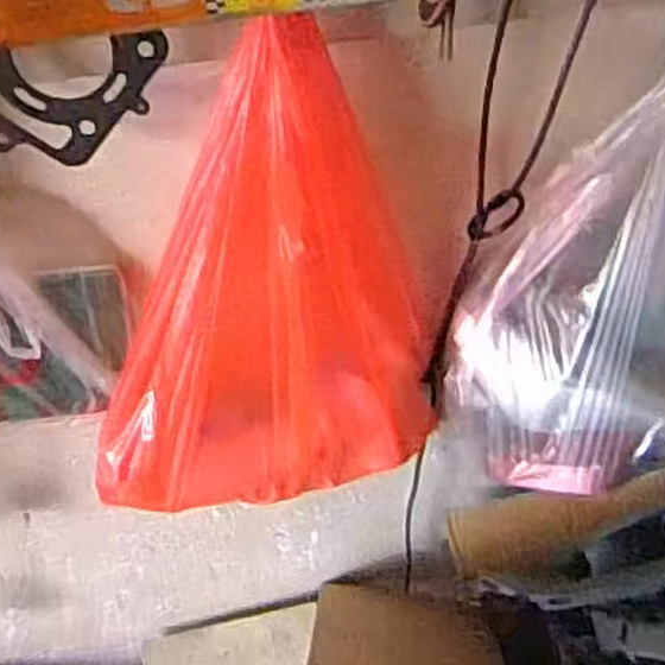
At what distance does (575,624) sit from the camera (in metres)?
0.872

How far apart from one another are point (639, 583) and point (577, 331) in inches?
10.59

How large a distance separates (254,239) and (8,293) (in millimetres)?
203

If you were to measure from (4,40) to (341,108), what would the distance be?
31.2 cm

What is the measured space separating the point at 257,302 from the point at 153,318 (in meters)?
0.086

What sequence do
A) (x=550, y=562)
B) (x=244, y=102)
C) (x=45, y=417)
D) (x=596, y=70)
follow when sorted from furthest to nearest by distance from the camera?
(x=550, y=562), (x=45, y=417), (x=596, y=70), (x=244, y=102)

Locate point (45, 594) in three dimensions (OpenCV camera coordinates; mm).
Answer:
(-327, 299, 1009)

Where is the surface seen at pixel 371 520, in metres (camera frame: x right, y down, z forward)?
(0.044, 0.219, 1.047)

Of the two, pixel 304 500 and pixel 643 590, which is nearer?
pixel 643 590

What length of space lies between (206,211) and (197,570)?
0.551 meters

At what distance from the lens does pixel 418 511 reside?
108.3cm

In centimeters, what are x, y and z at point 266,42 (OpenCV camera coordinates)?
(-4.3, -18.7, 59.2)

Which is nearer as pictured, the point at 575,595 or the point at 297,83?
the point at 297,83

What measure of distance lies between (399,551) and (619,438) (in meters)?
0.392

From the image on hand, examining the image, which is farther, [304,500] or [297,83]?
[304,500]

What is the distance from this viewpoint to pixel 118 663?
1.172 metres

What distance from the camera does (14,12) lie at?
0.353 m

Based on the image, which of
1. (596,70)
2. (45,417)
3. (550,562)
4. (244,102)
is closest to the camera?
(244,102)

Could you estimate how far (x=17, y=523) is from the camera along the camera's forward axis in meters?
0.910

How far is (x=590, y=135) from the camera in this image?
744 millimetres

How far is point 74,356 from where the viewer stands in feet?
2.476

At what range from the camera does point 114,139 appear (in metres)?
0.699

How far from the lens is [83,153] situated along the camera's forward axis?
2.035 ft
